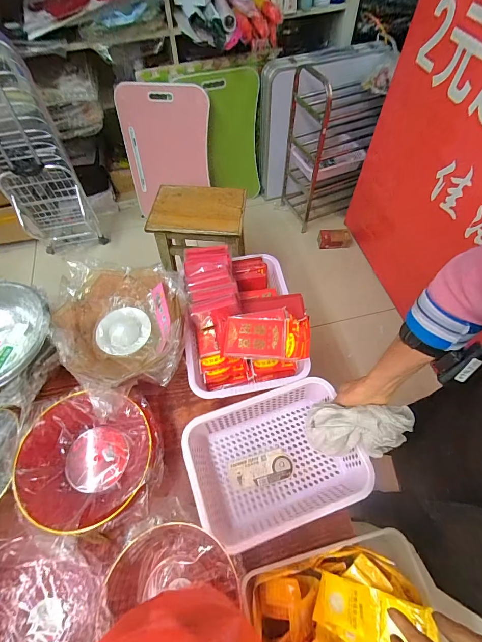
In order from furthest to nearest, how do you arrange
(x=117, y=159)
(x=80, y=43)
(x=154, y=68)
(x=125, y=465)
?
(x=117, y=159) → (x=154, y=68) → (x=80, y=43) → (x=125, y=465)

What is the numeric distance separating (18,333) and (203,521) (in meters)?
0.569

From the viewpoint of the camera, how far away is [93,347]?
696 millimetres

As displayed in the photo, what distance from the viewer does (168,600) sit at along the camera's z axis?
0.435 m

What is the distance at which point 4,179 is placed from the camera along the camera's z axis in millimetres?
1287

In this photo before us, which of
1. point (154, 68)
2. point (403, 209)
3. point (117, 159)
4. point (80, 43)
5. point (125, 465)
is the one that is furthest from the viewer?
point (117, 159)

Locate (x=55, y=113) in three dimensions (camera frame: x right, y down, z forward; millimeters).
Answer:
(-744, -832, 1270)

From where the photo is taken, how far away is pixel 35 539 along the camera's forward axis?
0.522m

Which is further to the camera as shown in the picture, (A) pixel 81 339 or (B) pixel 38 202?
(B) pixel 38 202

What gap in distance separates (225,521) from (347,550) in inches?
8.39

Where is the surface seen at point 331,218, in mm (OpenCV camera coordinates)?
(472, -533, 1652)

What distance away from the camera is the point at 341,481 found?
23.92 inches

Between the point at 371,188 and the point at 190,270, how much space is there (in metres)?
1.092

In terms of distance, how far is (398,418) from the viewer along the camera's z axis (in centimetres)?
50.7

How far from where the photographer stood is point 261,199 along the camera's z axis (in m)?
1.793

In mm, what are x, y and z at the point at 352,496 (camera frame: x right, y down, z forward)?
(190, 299, 541)

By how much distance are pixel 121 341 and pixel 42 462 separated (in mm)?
262

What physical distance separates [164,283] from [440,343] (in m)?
0.519

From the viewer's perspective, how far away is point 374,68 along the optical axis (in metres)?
1.263

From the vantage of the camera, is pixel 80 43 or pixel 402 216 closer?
pixel 80 43

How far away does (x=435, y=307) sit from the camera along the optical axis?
0.399m

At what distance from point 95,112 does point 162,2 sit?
1.512 feet

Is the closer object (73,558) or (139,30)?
(73,558)
